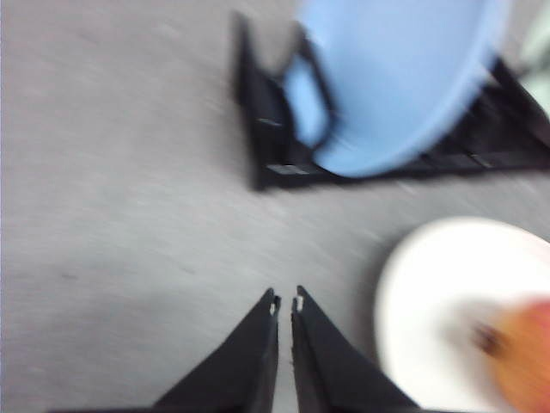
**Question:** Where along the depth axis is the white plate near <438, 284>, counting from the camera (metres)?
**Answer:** About 0.297 metres.

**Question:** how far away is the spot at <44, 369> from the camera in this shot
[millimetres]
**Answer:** Close to 223 millimetres.

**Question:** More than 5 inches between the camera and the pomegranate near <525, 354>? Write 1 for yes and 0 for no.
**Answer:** 1

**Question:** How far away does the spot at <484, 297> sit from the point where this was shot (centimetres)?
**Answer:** 29.9 centimetres, roughly.

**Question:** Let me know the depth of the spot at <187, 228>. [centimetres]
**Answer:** Maybe 29.1 centimetres.

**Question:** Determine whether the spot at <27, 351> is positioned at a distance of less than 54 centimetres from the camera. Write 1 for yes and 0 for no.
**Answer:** 1

